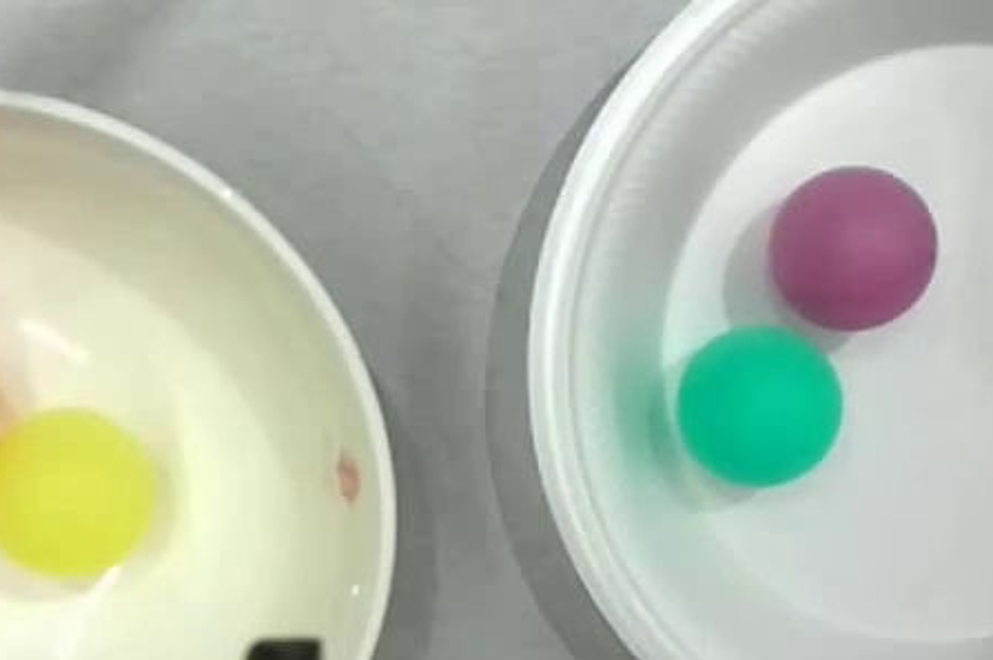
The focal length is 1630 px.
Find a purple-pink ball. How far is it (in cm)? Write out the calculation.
Pixel: (850, 242)
Edge pixels: (770, 249), (936, 249)
Size in the image = 936 - 770 = 166 px
True size: about 3.9 cm
Distance from the camera = focal length * true size / size in the image = 1630 * 3.9 / 166 = 38.3 cm
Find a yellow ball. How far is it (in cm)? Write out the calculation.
Pixel: (72, 475)
Edge pixels: (29, 570), (106, 417)
Size in the image = sqrt((106 - 29)^2 + (570 - 417)^2) = 171 px
True size: about 3.9 cm
Distance from the camera = focal length * true size / size in the image = 1630 * 3.9 / 171 = 37.2 cm
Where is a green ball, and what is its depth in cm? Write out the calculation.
Pixel: (761, 404)
Edge pixels: (677, 407), (841, 407)
Size in the image = 841 - 677 = 164 px
True size: about 3.9 cm
Distance from the camera = focal length * true size / size in the image = 1630 * 3.9 / 164 = 38.8 cm
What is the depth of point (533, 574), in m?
0.425
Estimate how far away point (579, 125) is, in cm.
40.8
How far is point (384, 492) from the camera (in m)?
0.338
